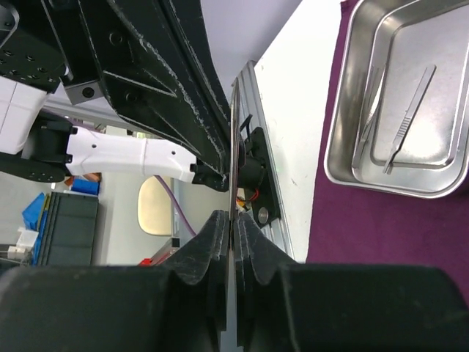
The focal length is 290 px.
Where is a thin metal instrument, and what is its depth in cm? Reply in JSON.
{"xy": [411, 113], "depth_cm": 32.1}
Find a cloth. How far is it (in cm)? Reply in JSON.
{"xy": [363, 226], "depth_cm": 35.0}
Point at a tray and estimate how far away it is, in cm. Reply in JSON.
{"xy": [396, 37], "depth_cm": 35.0}
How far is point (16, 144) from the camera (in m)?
0.371
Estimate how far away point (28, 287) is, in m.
0.031
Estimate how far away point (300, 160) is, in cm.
47.4
